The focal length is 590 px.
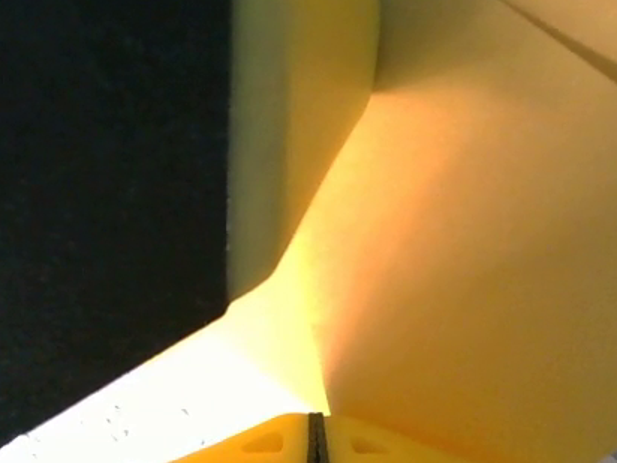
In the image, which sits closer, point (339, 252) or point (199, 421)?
point (339, 252)

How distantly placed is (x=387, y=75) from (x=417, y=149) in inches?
0.41

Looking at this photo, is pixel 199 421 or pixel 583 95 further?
pixel 199 421

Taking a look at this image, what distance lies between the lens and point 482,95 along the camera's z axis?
0.07 meters

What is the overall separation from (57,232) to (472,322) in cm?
5.6

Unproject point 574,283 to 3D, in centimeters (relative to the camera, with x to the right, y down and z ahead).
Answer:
(3.2, 0.6, 7.1)

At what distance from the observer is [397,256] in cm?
8.4

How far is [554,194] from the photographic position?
0.07 m

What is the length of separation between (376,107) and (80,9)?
1.98 inches

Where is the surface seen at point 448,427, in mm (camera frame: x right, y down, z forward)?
(20, 29, 86)

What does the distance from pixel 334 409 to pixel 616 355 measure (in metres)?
0.05

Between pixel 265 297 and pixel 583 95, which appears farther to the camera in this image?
pixel 265 297

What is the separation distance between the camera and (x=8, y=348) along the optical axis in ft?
0.14

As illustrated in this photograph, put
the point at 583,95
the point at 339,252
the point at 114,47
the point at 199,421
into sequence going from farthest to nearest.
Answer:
the point at 199,421 > the point at 339,252 > the point at 583,95 > the point at 114,47

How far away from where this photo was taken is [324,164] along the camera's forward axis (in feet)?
0.20

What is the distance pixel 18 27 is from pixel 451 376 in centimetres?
6.9

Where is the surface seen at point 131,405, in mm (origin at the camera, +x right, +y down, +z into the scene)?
(-39, 38, 129)

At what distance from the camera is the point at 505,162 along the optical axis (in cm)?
7.4

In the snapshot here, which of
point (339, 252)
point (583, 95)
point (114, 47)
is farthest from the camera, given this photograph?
point (339, 252)

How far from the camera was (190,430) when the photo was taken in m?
0.12

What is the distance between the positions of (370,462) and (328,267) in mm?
30

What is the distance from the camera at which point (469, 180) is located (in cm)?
7.6

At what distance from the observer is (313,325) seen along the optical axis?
0.10m
